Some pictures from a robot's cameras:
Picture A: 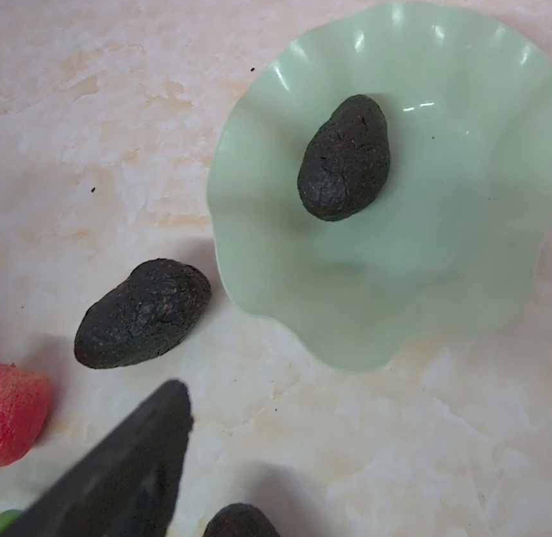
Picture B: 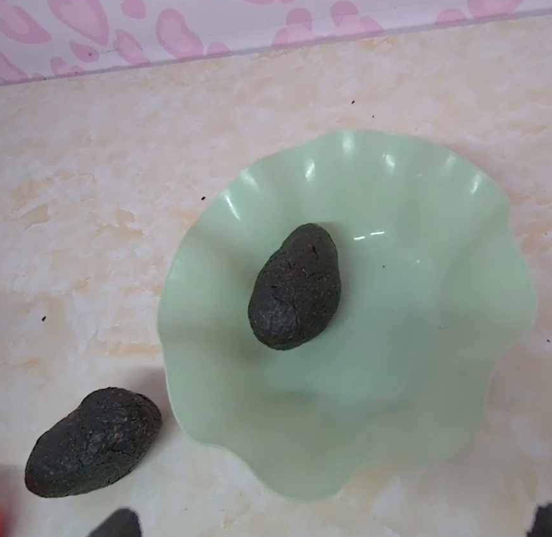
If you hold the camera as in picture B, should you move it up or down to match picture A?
down
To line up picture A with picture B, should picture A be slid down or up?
down
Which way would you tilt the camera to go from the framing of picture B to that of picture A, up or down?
down
